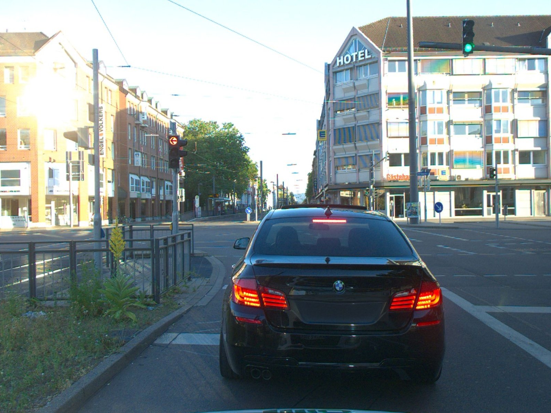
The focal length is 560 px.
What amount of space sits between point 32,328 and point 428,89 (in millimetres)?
55656

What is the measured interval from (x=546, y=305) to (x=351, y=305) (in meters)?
5.73

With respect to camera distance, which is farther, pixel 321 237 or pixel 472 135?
pixel 472 135

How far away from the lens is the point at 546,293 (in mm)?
9571

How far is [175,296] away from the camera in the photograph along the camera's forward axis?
28.6 feet

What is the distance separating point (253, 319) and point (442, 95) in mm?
57396

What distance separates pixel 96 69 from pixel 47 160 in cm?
5088

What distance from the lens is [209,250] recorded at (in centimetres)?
1917

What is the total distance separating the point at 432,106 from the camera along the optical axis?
187ft

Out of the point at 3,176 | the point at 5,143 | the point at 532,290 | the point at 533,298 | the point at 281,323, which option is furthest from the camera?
the point at 5,143

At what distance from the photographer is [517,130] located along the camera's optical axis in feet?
189

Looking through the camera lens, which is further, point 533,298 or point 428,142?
point 428,142

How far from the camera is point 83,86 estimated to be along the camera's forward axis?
60.8 metres

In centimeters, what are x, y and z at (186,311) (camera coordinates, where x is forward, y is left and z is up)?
(767, 122, -138)

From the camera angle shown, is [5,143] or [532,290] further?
[5,143]

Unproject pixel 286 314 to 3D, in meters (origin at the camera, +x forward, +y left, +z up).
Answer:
(4.00, -0.08, -0.74)

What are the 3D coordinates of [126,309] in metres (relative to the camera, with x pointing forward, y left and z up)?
(7.27, 1.94, -1.28)

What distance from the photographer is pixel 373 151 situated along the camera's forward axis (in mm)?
54307

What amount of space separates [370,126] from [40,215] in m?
35.3

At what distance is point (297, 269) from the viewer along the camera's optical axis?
3.97m

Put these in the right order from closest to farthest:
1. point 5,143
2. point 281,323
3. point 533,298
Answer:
point 281,323
point 533,298
point 5,143

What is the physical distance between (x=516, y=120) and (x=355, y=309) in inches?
2354

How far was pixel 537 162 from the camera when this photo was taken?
190ft
